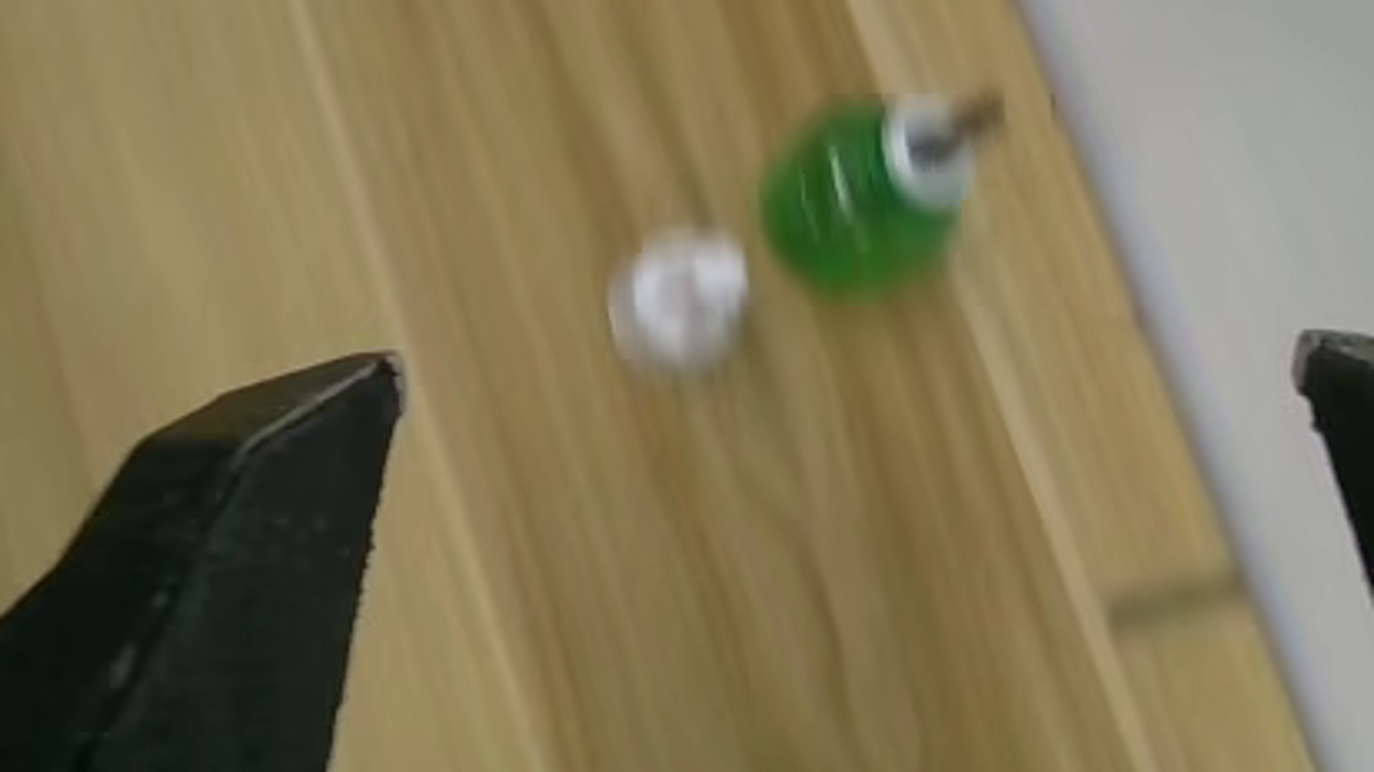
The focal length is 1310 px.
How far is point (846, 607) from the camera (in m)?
0.308
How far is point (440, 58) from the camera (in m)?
0.306
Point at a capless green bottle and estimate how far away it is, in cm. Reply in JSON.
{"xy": [863, 201], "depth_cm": 29.8}
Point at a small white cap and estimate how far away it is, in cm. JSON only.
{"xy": [677, 301], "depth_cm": 30.8}
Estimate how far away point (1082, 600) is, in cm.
33.2
